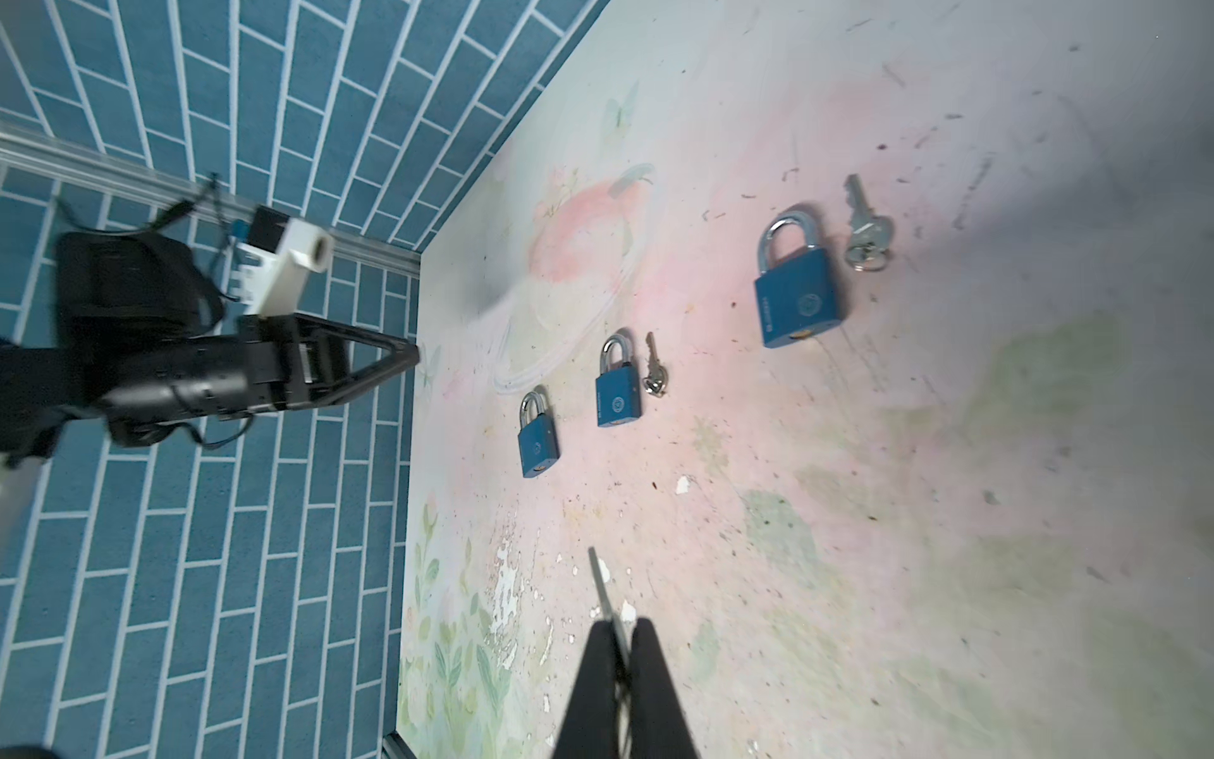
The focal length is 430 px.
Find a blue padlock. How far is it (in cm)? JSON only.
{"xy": [537, 433], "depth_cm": 37.4}
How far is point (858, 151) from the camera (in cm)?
20.7
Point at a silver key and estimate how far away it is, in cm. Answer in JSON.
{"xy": [866, 257], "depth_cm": 19.8}
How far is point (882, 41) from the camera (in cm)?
20.4
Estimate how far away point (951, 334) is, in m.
0.172
